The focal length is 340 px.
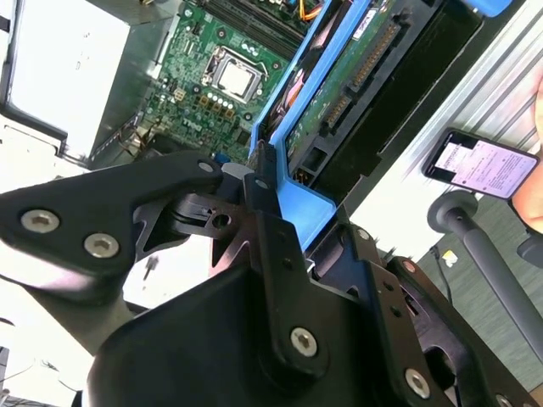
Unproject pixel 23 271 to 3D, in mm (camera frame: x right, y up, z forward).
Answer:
(-46, -13, 61)

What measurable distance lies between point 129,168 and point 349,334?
71 millimetres

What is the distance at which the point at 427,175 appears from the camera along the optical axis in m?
0.503

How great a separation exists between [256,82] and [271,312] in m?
0.395

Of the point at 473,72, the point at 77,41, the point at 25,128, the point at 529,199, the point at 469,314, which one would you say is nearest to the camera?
the point at 77,41

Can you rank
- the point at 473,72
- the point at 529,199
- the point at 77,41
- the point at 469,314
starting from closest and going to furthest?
1. the point at 77,41
2. the point at 473,72
3. the point at 529,199
4. the point at 469,314

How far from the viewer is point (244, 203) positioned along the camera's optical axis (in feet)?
0.353

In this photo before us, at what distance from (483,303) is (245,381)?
2.263 m

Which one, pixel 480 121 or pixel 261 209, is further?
pixel 480 121

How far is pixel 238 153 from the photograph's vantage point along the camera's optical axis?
0.477 m

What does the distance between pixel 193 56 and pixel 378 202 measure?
34.8 centimetres

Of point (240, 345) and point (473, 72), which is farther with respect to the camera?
point (473, 72)

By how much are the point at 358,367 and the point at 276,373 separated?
2.2 cm

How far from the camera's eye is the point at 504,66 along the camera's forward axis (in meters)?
0.436

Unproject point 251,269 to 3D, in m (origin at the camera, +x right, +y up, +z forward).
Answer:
(-0.005, -0.017, 0.084)

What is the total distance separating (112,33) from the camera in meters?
0.270

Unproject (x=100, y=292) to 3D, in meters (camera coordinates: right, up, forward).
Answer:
(-0.033, -0.018, 0.065)

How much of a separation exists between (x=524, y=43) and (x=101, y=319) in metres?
0.551

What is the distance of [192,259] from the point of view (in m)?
0.597

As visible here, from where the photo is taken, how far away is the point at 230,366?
0.202 ft

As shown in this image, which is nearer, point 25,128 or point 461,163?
point 25,128

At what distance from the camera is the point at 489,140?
47.8 cm

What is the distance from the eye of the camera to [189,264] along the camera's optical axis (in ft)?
1.983
